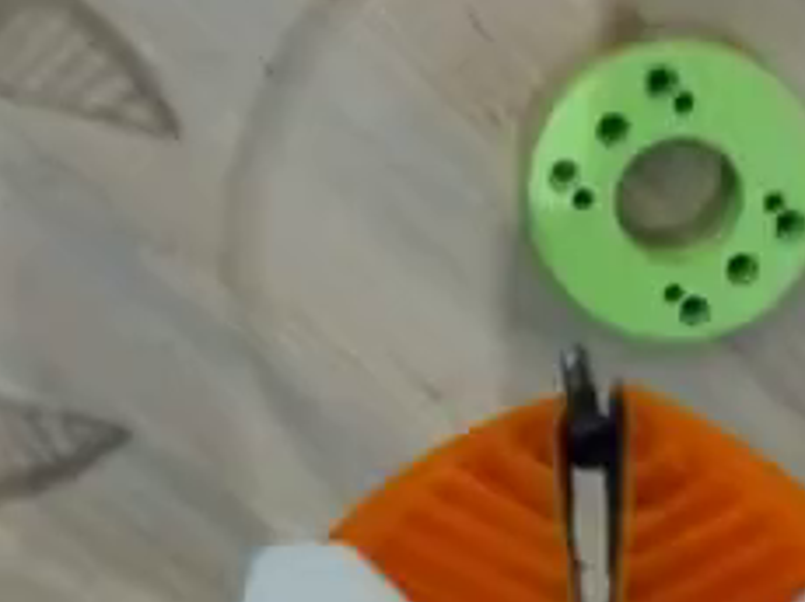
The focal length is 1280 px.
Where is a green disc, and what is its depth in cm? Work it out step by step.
Location: (673, 285)
Edge pixels: (677, 40), (677, 337)
Size in pixels = 337 - 40 = 297 px
Physical size ≈ 8.8 cm
Depth = focal length · physical size / size in pixels = 1280 · 8.8 / 297 = 37.9 cm
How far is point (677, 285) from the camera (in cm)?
38.9
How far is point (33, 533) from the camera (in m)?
0.43
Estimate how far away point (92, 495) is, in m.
0.43
